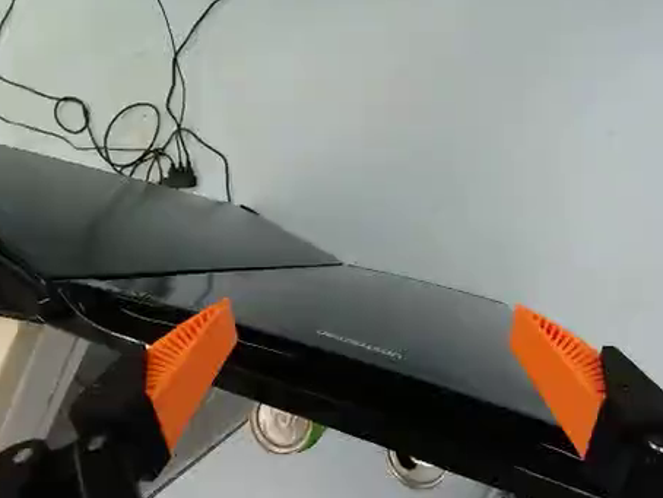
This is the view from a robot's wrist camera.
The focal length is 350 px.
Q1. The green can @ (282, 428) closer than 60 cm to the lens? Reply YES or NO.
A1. YES

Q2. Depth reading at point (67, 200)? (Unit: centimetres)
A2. It's 46.6 cm away.

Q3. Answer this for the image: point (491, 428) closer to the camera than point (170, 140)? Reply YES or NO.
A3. YES

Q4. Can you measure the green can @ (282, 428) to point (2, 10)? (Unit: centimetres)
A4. It's about 227.5 cm.

